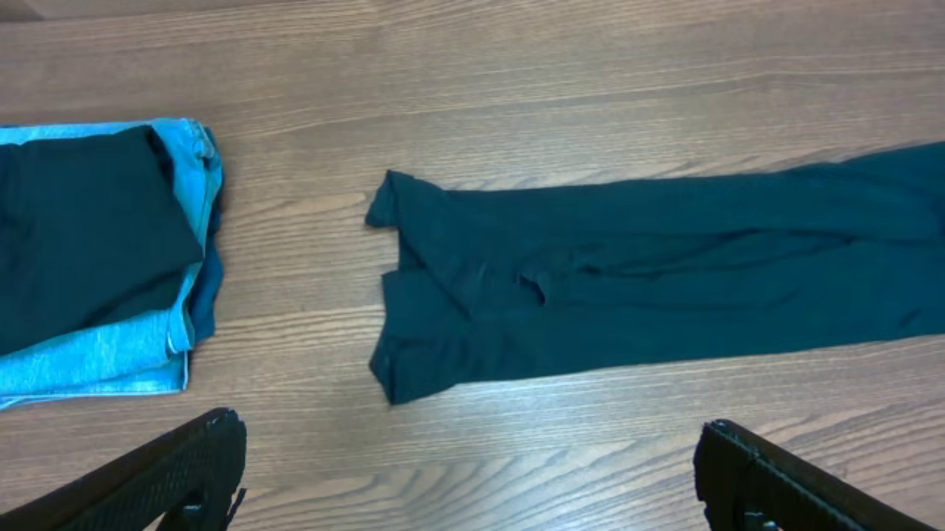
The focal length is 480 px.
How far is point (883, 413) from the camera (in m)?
0.480
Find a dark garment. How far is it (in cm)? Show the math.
Location: (99, 245)
Opposite edges: (79, 139), (104, 323)
Size in pixels = sqrt((104 - 79)^2 + (323 - 139)^2) = 186 px
True size: about 15.2 cm
Distance = focal length * true size / size in pixels = 480 * 15.2 / 186 = 39.2 cm
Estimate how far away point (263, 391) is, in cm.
46.6
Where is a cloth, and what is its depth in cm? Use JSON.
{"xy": [120, 359], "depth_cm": 40.6}
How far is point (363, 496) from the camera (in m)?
0.448
